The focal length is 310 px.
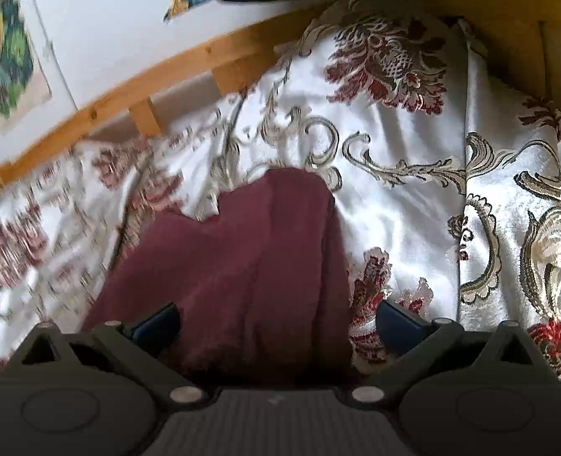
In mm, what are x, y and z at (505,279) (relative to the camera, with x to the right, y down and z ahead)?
(87, 20, 96)

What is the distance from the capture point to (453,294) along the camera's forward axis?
4.61 inches

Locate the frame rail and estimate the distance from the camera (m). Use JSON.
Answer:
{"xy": [107, 107], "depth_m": 0.543}

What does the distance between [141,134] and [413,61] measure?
0.526m

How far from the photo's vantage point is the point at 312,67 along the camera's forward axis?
13.64 inches

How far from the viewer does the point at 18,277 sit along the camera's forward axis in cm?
40.3

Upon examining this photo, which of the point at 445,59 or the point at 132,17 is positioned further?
the point at 132,17

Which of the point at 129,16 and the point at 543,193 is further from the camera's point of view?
the point at 129,16

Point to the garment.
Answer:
(241, 258)

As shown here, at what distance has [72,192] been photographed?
53.2 cm

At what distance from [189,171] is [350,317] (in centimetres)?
29.6

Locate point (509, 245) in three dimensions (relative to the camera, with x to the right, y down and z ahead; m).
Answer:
(0.097, 0.007, 0.105)

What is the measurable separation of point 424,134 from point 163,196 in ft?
0.996

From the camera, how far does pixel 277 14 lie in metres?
0.497

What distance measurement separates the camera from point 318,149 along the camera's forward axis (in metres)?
0.285

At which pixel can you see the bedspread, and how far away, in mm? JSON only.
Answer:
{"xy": [399, 199], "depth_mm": 201}

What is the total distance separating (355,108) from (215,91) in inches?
14.38

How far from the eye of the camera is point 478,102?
0.670 feet

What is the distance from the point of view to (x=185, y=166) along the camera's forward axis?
393mm

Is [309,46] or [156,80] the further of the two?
[156,80]
